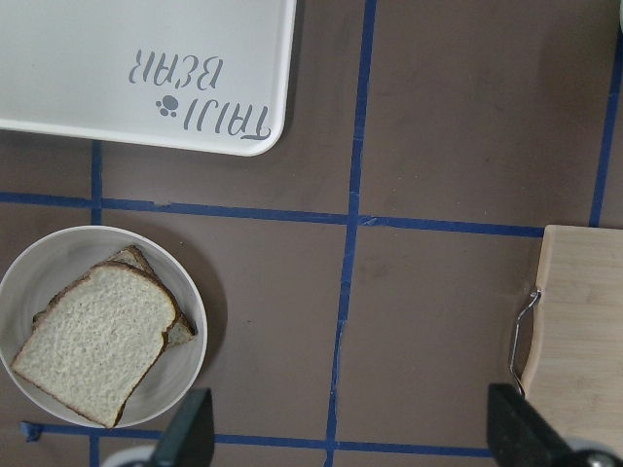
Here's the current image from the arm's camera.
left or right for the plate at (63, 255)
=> left
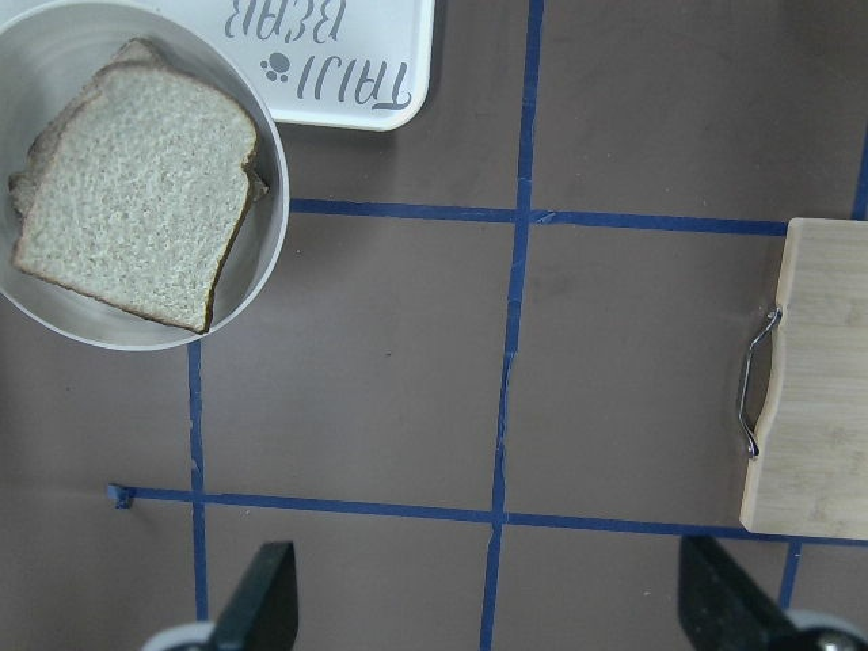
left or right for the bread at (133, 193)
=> left
